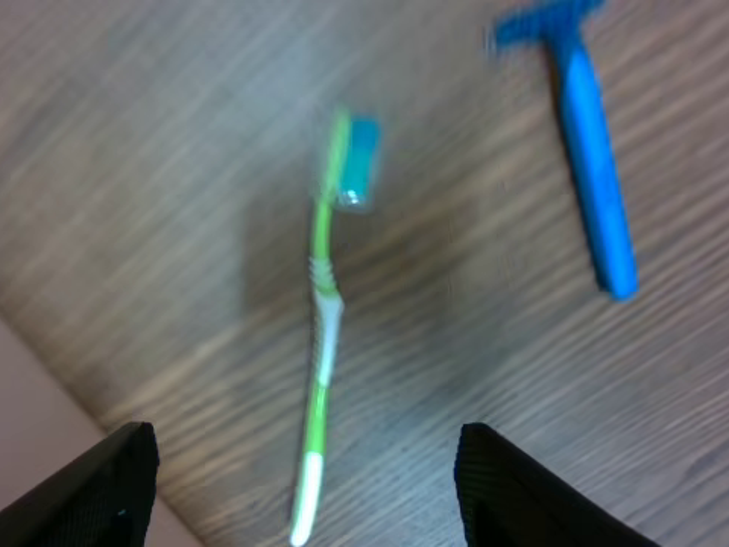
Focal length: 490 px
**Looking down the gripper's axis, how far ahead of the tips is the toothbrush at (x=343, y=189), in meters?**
0.121 meters

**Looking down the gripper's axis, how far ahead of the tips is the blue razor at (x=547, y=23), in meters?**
0.132 meters

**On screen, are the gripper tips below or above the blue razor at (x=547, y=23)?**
Below

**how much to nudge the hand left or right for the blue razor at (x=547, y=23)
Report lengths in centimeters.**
Right 9.2 centimeters

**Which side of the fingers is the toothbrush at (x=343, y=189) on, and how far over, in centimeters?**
Right 1.8 centimeters

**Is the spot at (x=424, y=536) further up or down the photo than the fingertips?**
Down

